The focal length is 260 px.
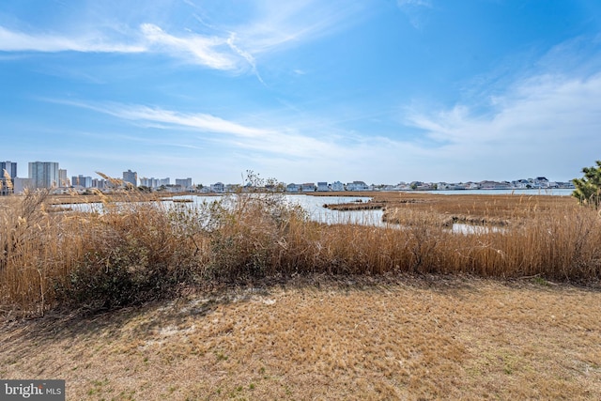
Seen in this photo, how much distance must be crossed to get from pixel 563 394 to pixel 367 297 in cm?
166

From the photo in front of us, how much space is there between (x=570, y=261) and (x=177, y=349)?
5.23m

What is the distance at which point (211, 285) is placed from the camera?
3322 mm

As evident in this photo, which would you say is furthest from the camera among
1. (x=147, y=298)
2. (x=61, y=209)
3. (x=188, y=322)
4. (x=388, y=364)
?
(x=61, y=209)

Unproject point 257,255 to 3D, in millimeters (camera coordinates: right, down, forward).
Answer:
(-583, 756, 3611)

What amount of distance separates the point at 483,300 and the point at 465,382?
1.63 m

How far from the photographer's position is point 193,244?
138 inches

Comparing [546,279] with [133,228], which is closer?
[133,228]

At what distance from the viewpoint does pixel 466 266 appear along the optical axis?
4.05 meters

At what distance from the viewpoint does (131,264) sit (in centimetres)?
282

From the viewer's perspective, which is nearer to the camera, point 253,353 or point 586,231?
point 253,353

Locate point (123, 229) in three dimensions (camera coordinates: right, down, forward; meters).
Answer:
(-2.09, 0.34, 3.13)

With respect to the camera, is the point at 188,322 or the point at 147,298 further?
the point at 147,298

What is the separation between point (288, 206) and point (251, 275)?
1.45 meters

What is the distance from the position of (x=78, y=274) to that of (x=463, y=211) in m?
20.8

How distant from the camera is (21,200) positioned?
3.16 meters

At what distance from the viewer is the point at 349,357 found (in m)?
1.87

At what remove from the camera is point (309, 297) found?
301cm

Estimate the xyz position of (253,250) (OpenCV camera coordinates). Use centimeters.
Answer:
(-66, 70, 370)

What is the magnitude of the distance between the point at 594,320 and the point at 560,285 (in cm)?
128

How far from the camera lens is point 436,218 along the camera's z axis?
4461mm

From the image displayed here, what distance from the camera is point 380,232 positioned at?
13.9 ft

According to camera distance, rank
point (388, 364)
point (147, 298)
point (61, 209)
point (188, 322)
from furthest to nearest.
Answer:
1. point (61, 209)
2. point (147, 298)
3. point (188, 322)
4. point (388, 364)
